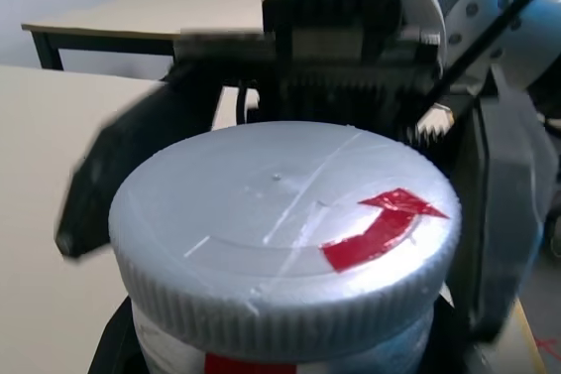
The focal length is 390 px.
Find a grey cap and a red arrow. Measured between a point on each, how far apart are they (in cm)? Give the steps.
Grey cap: at (274, 242), depth ≈ 6.3 cm
Red arrow: at (400, 205), depth ≈ 6.7 cm
Difference across the image ≈ 2.3 cm
Depth difference = 6.7 - 6.3 = 0.4 cm
Straight-line distance = √(difference across the image² + depth difference²) = √(2.3² + 0.4²) = 2.3 cm
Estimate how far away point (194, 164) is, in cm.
8.1
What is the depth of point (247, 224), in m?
0.07
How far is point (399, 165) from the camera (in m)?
0.08
